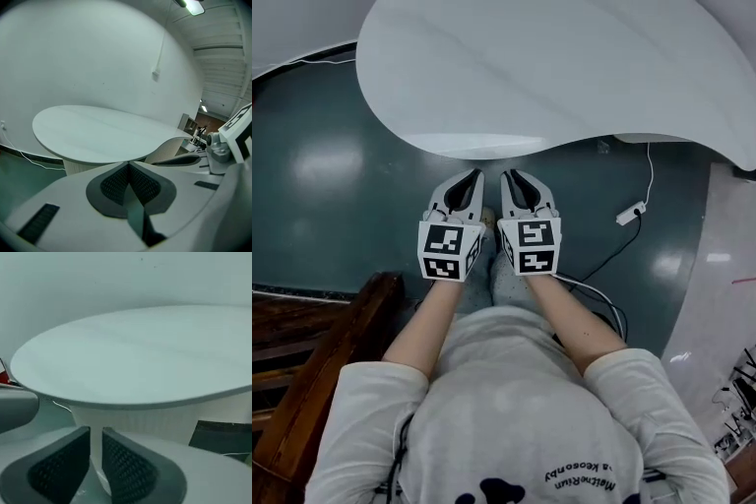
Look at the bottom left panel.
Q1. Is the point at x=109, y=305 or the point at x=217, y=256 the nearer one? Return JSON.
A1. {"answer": "point at x=217, y=256"}

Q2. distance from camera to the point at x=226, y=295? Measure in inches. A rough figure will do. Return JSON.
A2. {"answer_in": 20}

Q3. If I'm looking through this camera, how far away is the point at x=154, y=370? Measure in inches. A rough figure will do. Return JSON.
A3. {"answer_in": 6}

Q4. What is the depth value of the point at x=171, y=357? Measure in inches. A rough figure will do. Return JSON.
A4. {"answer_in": 7}

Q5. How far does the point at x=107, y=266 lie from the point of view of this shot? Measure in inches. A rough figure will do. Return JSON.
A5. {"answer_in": 22}

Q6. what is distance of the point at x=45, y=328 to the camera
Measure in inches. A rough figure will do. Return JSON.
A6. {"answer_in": 34}

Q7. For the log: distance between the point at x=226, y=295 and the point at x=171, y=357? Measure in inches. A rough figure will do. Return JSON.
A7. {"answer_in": 23}

